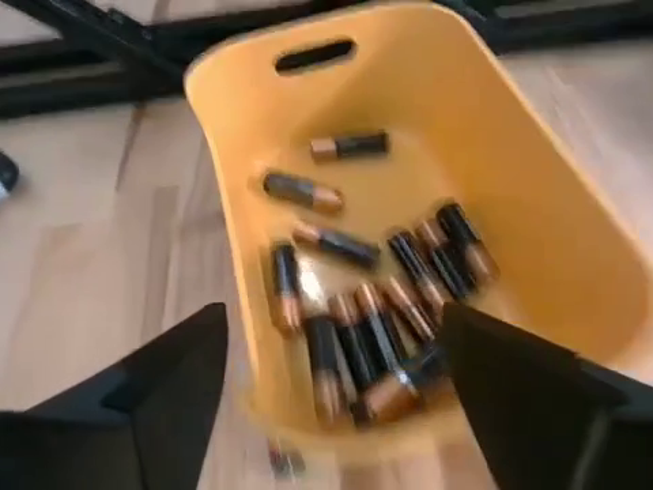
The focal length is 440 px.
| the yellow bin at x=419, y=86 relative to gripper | 6 cm right, 5 cm up, 18 cm forward |
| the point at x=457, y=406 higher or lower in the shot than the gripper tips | lower |
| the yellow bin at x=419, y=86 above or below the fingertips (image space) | above |
